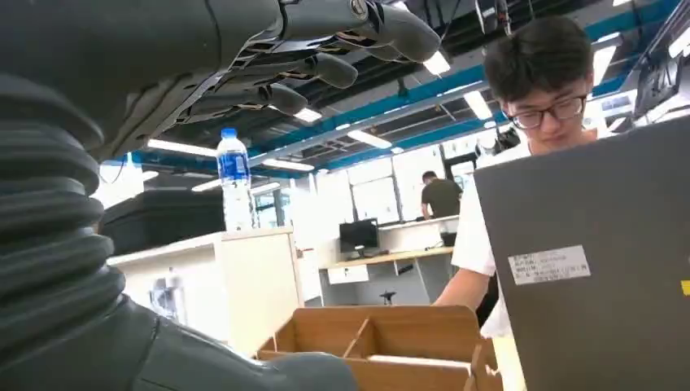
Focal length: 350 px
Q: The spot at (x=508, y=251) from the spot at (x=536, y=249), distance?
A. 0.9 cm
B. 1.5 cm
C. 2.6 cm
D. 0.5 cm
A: C
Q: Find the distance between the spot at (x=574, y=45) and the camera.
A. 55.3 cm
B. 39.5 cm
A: A
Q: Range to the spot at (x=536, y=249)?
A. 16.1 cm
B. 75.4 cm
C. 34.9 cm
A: C
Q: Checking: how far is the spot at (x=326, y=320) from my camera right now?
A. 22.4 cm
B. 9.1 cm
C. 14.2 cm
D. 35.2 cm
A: D
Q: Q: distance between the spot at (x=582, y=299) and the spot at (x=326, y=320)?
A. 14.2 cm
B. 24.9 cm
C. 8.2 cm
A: B
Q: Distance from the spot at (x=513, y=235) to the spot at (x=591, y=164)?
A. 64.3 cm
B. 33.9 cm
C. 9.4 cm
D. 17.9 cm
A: C
